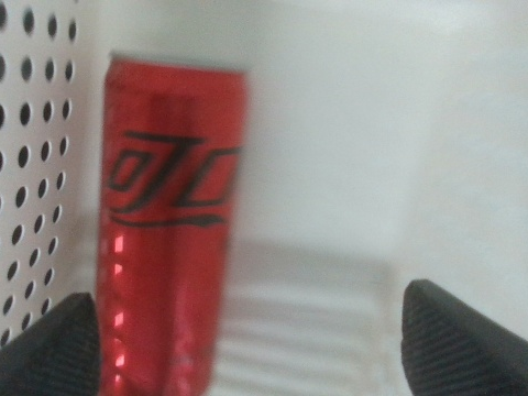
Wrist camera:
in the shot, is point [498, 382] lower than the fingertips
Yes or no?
Yes.
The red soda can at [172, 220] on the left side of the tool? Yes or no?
Yes.
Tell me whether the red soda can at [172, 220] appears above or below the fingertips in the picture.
Above.
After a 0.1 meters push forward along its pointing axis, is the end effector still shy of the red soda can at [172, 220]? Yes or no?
No.
